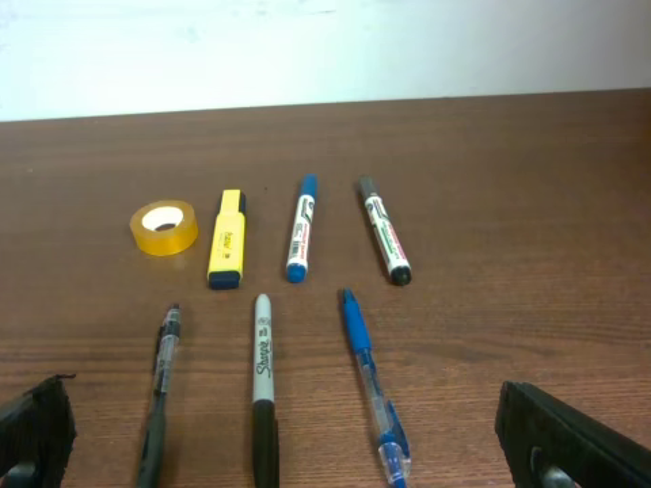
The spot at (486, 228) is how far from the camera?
Around 39.5 cm.

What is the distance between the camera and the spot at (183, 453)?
Around 23.4 cm.

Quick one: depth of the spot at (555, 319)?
Around 31.6 cm.

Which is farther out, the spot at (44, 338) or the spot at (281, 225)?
The spot at (281, 225).

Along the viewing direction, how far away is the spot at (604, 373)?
Around 28.4 cm.

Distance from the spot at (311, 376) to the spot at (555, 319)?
Around 17.5 cm.

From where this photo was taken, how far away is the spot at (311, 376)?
Around 27.4 cm.

